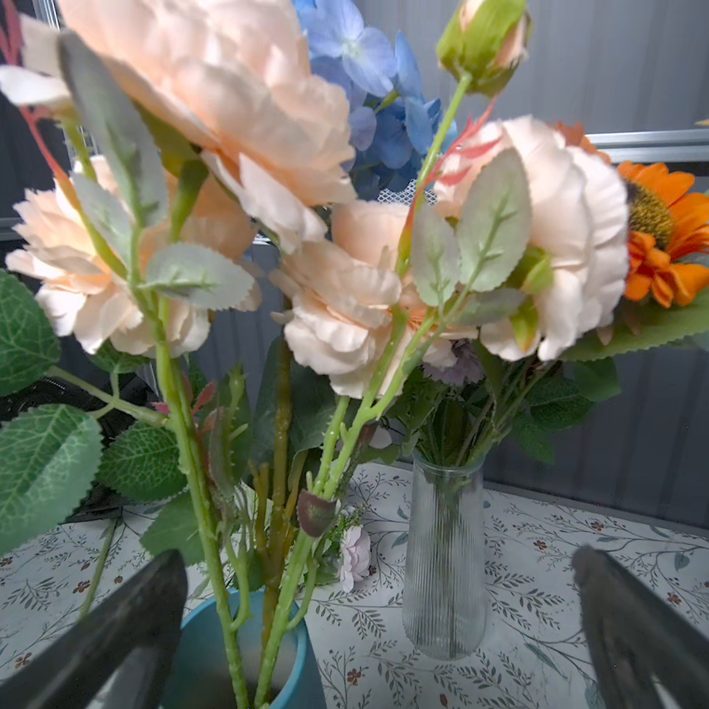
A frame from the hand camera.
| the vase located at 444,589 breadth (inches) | 3.0 |
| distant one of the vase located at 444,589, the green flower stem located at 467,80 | vase |
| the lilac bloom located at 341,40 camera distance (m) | 0.149 |
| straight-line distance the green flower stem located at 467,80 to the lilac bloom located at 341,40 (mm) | 57 |
